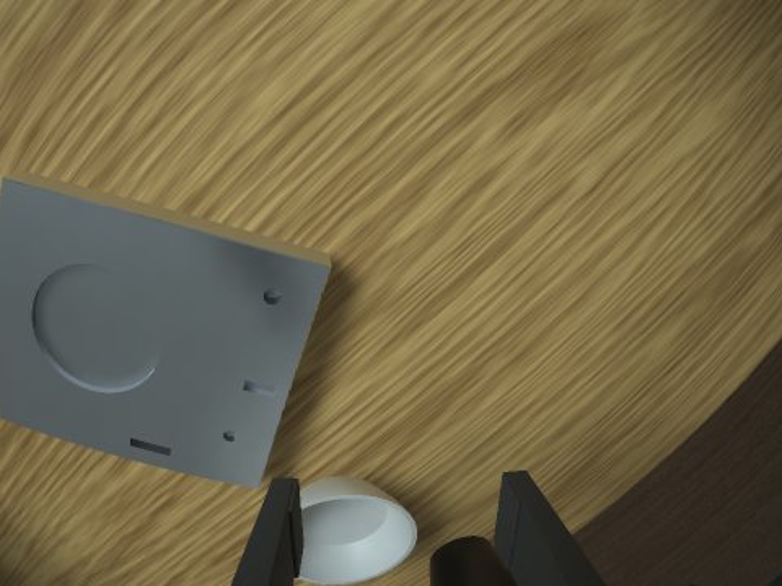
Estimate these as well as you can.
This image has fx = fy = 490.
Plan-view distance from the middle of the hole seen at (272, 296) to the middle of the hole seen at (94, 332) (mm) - 66 millimetres
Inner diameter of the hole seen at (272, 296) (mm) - 6 millimetres
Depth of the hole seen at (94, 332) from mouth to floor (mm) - 3 millimetres
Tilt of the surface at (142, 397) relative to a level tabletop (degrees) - 0°
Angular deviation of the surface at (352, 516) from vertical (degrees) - 90°
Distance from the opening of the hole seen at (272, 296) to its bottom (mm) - 5 millimetres
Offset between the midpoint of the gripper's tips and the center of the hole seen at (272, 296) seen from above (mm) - 47 millimetres
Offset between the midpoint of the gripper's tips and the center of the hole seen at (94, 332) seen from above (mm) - 100 millimetres
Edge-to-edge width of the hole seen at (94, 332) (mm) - 52 millimetres
